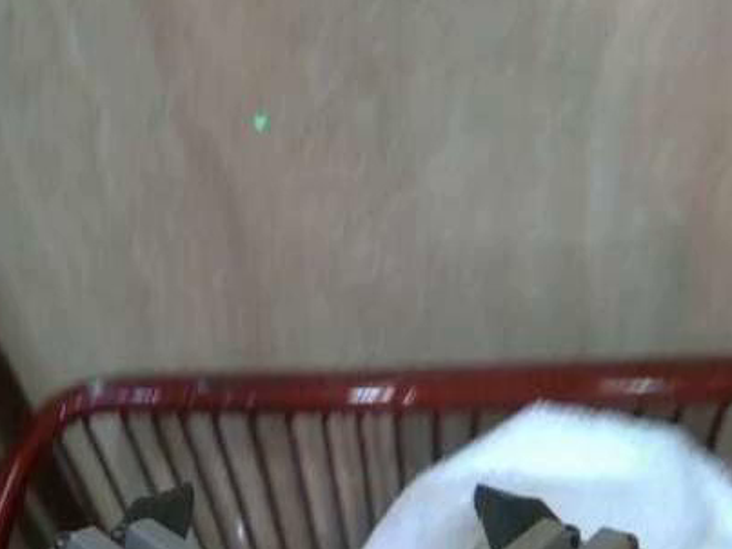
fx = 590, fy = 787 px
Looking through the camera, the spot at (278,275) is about 10.8 inches away.
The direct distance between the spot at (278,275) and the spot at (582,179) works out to 5.2 inches.
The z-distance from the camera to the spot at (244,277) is 10.9 inches.
